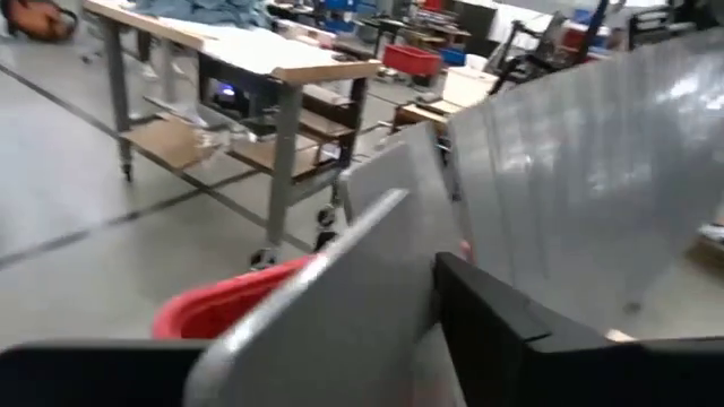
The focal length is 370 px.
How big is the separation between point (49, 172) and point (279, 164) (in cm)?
164.5

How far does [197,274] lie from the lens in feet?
5.711

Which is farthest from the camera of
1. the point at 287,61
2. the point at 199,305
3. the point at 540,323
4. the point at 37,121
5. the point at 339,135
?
the point at 37,121

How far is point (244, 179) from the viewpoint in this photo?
8.433 feet

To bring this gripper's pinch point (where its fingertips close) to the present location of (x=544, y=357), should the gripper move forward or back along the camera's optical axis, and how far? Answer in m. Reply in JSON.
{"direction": "back", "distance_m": 0.056}

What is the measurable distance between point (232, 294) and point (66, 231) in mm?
1899

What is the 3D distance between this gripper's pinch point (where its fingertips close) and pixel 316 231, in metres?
2.098

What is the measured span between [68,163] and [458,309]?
2935 mm

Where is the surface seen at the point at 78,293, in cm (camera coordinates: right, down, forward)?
(-120.1, 36.5, 152.1)

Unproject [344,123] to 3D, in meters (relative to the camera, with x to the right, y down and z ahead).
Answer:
(-0.107, -0.441, 1.955)

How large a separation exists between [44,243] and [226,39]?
1.299m

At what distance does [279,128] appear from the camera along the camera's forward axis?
150.3 centimetres

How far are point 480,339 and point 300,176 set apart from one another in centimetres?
181.0

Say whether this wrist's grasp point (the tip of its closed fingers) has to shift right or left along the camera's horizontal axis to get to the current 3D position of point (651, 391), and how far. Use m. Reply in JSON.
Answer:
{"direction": "right", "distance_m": 0.019}

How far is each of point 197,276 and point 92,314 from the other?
420mm

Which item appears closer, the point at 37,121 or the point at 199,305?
the point at 199,305

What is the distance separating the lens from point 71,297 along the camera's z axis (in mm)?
1493

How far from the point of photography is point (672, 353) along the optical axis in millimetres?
35

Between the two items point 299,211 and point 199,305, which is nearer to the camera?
point 199,305

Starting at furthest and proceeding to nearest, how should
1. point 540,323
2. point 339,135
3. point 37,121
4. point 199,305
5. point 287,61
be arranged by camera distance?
point 37,121 > point 339,135 > point 287,61 > point 199,305 > point 540,323

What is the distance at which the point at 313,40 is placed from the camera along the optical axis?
1773 millimetres

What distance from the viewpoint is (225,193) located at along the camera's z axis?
2.371 m

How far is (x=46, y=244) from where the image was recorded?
5.597 ft

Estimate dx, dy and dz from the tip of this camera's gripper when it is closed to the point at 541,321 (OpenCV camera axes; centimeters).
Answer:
(2.1, 0.1, -4.6)

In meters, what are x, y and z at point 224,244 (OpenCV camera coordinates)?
(-0.747, 0.204, 1.953)

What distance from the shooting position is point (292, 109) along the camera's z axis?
57.15 inches

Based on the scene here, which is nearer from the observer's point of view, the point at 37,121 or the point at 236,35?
the point at 236,35
